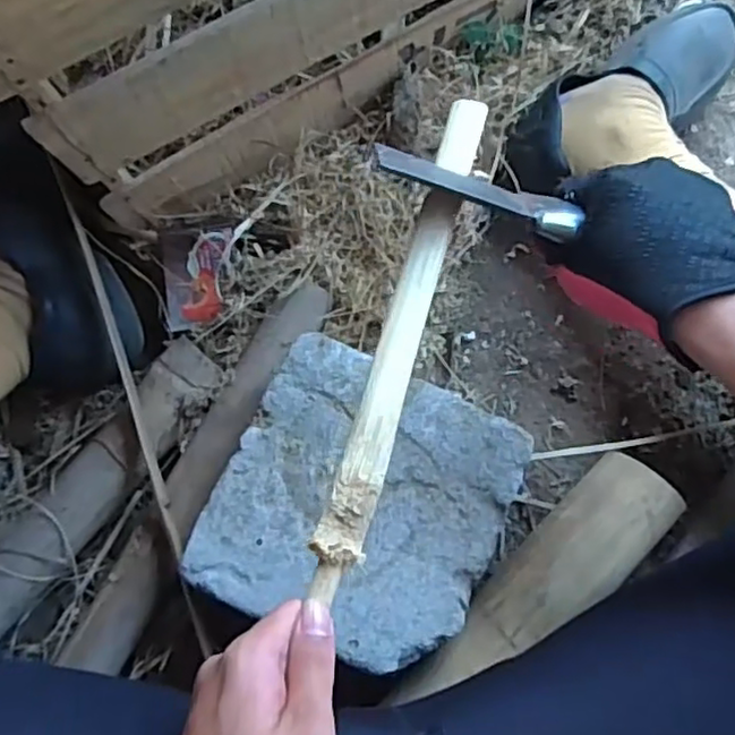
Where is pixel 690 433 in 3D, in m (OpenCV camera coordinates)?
(0.277, 0.054, 0.608)

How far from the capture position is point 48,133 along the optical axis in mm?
466

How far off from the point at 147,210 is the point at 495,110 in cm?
31.0

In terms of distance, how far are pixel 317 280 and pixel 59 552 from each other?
29.1cm

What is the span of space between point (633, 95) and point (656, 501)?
32.2 centimetres

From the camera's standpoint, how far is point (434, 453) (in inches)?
20.48

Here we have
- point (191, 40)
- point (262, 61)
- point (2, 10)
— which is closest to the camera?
point (2, 10)

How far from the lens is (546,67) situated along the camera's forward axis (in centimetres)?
61.9

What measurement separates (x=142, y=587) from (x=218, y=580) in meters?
0.104

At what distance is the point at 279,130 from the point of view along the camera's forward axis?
61.1 centimetres

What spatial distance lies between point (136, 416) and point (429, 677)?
0.291 meters

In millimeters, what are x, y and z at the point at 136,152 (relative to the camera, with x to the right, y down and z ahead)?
(-170, -161, 532)

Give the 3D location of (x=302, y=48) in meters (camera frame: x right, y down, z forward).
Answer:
(-0.047, -0.237, 0.517)

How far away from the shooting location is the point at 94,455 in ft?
1.938

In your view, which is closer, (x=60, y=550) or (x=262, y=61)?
(x=262, y=61)

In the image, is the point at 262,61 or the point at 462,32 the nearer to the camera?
the point at 262,61

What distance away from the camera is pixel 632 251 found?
1.226 feet

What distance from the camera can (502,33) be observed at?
24.35 inches

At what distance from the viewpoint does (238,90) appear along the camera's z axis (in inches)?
20.73

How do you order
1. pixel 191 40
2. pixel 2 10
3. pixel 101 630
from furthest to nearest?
pixel 101 630 > pixel 191 40 > pixel 2 10

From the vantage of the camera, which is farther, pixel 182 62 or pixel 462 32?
pixel 462 32

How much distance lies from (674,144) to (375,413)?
353mm

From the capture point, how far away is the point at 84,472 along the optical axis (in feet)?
1.930
